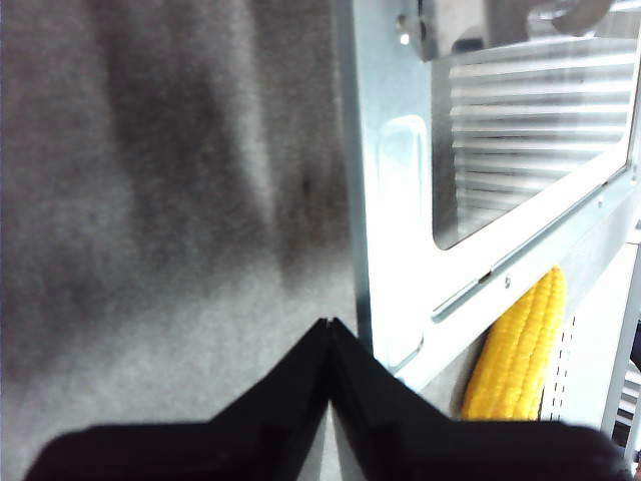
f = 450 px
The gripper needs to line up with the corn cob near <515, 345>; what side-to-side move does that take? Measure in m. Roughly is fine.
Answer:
Compared with the fingertips, the corn cob near <515, 345> sits off to the side by 0.11m to the right.
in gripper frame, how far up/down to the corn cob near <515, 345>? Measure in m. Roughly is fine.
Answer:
The up/down offset of the corn cob near <515, 345> from the tool axis, in the end effector's frame, is 0.09m down.
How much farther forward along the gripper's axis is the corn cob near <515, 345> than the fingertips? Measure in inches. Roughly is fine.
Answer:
The forward distance from the fingertips along the gripper's axis to the corn cob near <515, 345> is 5in.
